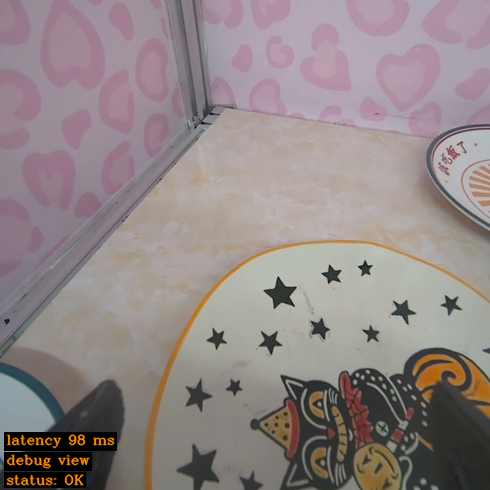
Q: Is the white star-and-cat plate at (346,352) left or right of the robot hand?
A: right
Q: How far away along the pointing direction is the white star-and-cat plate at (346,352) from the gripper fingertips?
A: 8.4 cm
